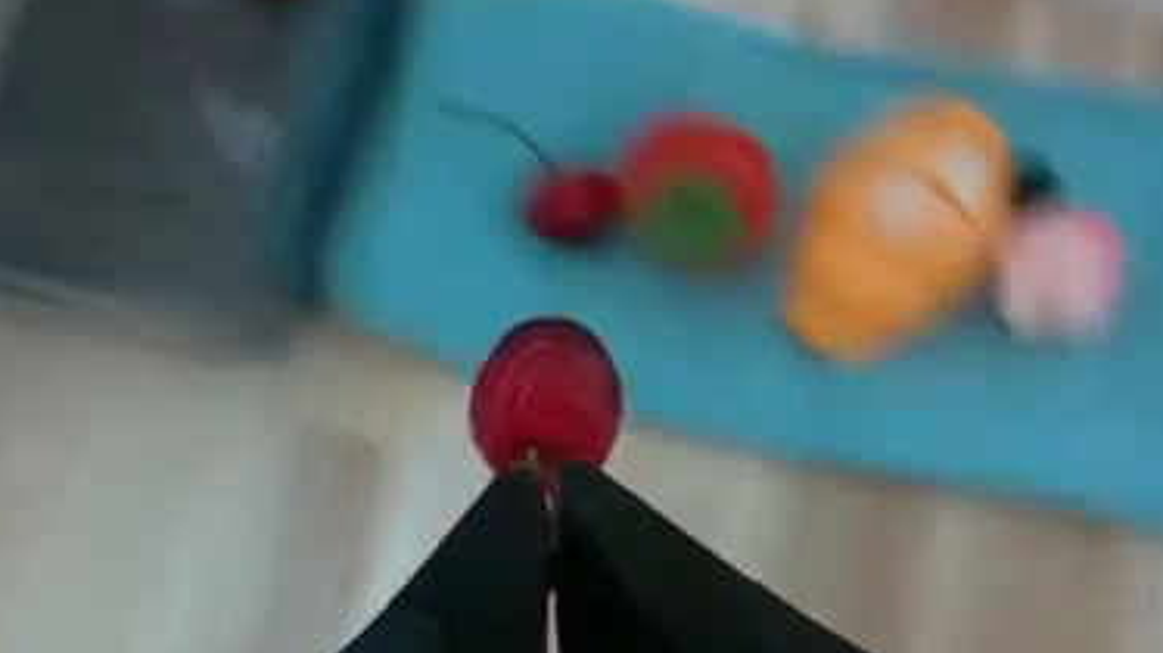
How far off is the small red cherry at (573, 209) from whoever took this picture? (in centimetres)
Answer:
25.5
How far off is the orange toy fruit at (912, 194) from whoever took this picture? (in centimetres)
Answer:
23.0
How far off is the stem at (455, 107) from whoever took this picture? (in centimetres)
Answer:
26.5
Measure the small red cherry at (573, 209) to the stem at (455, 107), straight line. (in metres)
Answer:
0.042
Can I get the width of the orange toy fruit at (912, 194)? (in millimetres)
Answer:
44
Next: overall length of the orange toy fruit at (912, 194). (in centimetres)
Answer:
6.5
